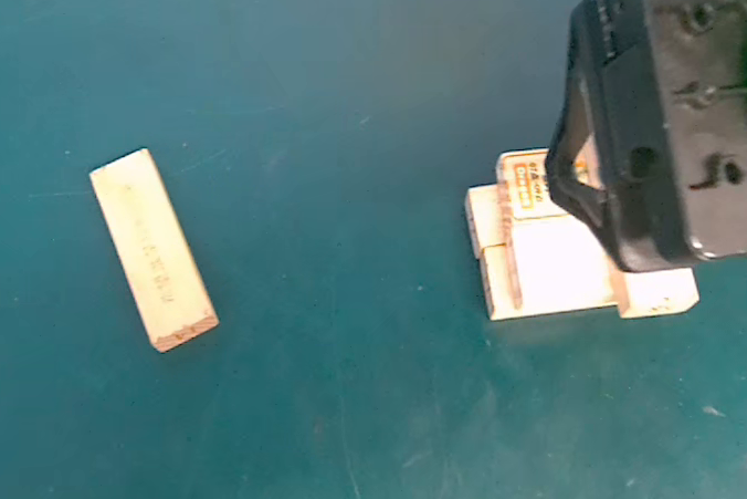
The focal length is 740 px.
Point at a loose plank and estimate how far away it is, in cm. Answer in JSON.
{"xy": [151, 248], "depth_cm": 29.4}
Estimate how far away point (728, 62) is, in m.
0.157
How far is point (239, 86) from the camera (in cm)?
33.8
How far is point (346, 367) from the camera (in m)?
0.293
